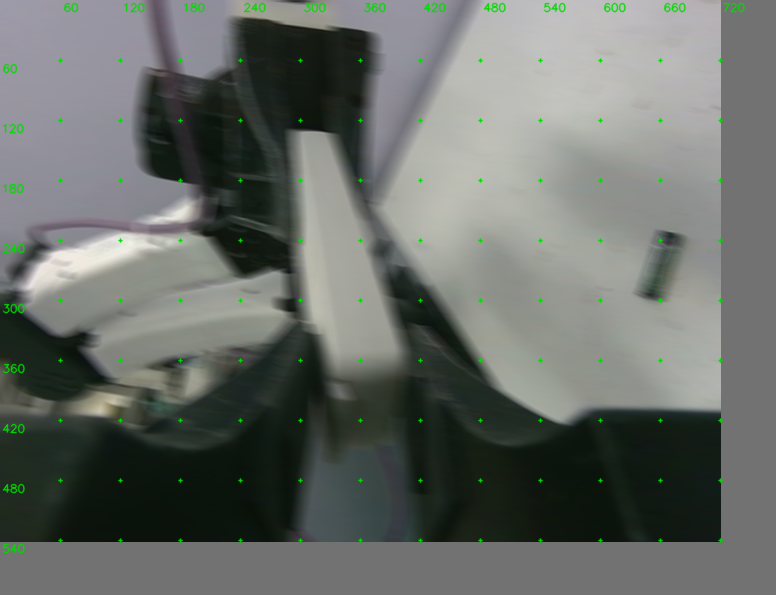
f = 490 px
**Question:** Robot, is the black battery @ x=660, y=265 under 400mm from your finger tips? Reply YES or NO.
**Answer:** YES

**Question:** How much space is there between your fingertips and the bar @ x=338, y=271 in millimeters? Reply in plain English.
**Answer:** Looks like 19mm.

